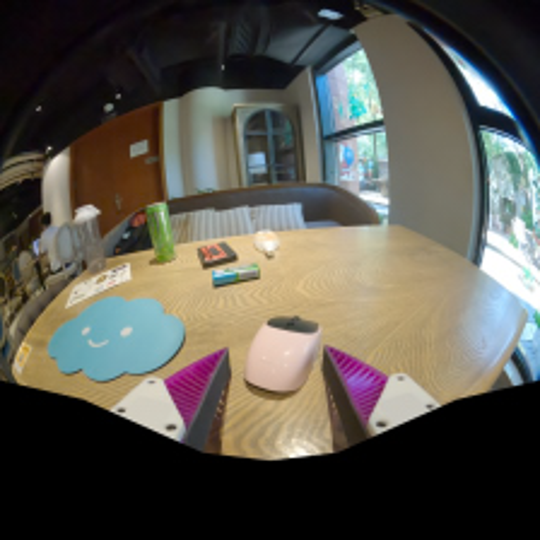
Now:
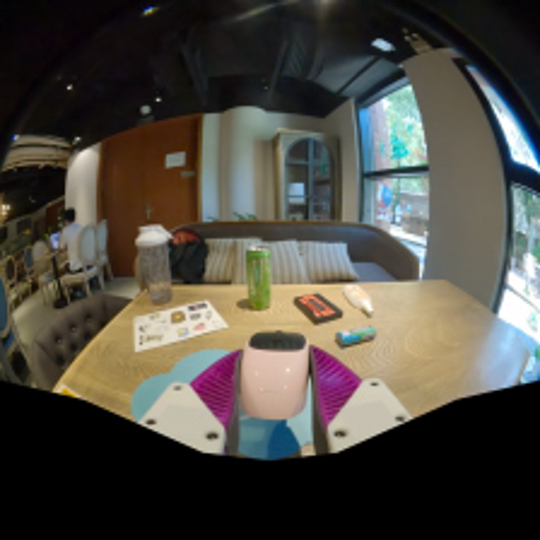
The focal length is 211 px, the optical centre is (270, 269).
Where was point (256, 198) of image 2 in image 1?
[219, 174]
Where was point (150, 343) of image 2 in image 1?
[76, 300]
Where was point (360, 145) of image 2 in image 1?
[318, 110]
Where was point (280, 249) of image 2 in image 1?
[230, 215]
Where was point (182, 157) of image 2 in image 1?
[145, 145]
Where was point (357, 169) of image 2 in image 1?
[317, 133]
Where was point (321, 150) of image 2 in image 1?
[283, 120]
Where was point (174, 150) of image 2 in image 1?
[138, 140]
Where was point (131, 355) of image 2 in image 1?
[62, 311]
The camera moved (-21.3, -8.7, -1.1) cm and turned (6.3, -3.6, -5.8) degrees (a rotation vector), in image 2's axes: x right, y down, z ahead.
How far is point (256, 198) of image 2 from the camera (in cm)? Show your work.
Match in image 1: (219, 174)
Lens distortion: too large to triangulate
Depth by eye ~ 278.9 cm
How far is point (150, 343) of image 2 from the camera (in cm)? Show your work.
Match in image 1: (76, 300)
Lens distortion: too large to triangulate
Depth by eye ~ 37.0 cm
